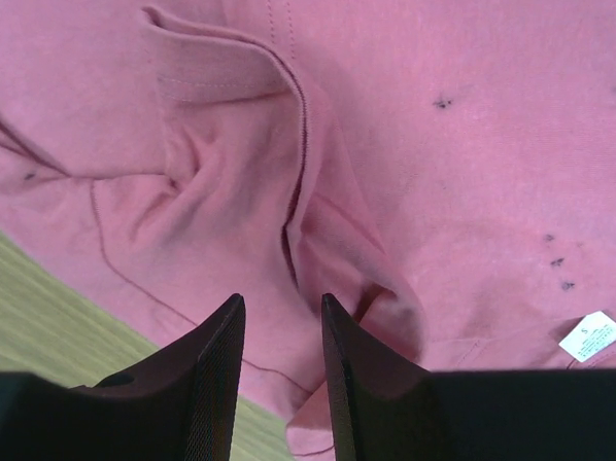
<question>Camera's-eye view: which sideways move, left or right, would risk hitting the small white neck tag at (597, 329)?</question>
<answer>right</answer>
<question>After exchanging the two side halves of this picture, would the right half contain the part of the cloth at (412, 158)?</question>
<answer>no</answer>
